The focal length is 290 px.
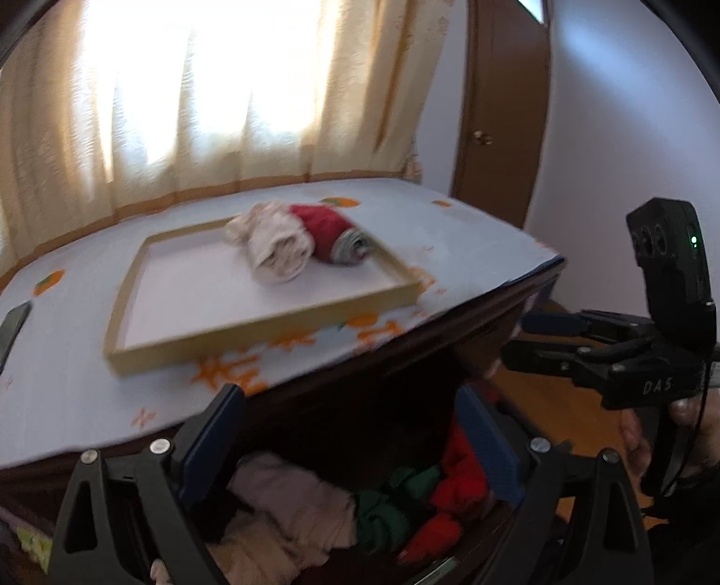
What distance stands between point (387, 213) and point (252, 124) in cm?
36.9

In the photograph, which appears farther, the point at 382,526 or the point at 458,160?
the point at 458,160

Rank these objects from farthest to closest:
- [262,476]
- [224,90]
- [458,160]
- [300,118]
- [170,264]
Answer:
1. [458,160]
2. [300,118]
3. [224,90]
4. [170,264]
5. [262,476]

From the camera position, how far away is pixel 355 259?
328 millimetres

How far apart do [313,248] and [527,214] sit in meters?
1.696

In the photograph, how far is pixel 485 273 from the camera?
356mm

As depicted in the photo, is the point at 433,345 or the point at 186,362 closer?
the point at 186,362

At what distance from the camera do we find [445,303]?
0.952 feet

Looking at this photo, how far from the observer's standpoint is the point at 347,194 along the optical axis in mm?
610

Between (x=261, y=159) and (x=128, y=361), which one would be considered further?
(x=261, y=159)

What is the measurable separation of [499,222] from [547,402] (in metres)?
1.096

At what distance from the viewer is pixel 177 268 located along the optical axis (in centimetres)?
30.5

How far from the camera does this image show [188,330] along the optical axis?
0.222 metres

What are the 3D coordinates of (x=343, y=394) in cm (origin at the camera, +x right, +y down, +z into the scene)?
(-1.4, 8.4, 22.1)

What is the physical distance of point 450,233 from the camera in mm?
462

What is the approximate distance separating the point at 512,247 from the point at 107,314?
2.022 ft

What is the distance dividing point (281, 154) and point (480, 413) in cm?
68.5

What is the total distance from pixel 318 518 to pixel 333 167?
74.5cm

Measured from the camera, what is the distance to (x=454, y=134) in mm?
895

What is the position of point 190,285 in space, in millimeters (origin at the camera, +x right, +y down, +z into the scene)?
(-191, -11, 278)

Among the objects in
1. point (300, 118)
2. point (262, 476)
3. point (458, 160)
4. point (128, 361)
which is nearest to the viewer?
point (128, 361)

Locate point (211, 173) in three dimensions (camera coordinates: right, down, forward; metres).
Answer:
(-0.334, -0.278, 0.541)

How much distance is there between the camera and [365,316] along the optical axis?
25.6 centimetres
